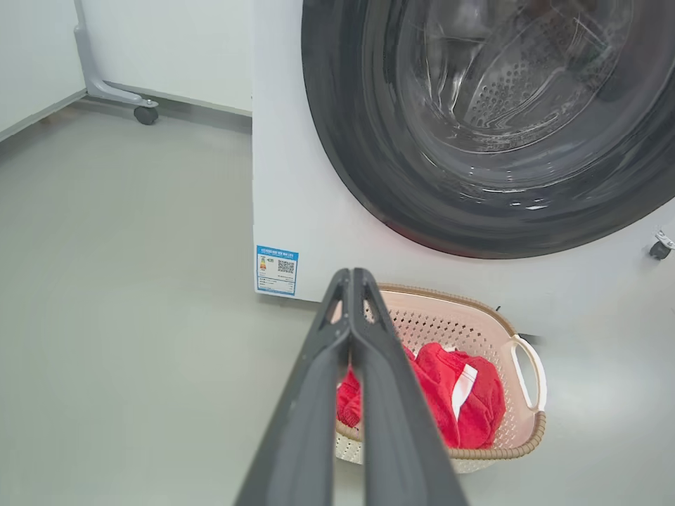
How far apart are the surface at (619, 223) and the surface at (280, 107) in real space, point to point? Close to 18.5 inches.
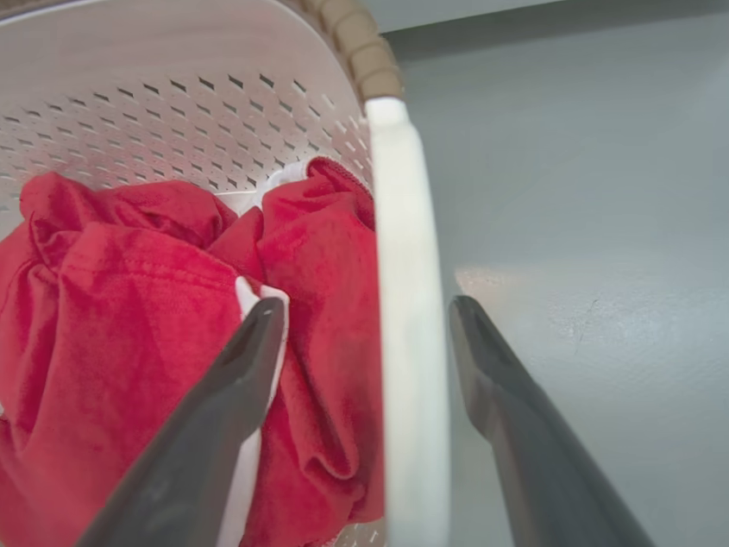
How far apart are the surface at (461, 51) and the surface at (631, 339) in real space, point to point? Close to 6.6 inches.
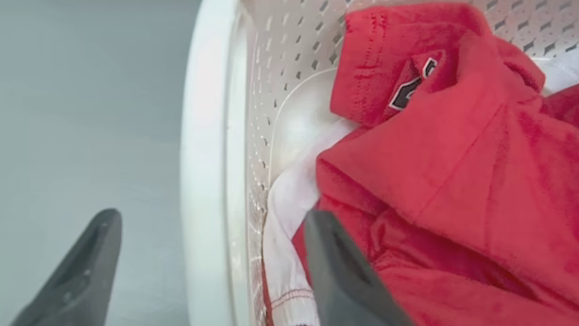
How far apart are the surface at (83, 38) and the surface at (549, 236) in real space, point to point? Close to 10.5 inches.
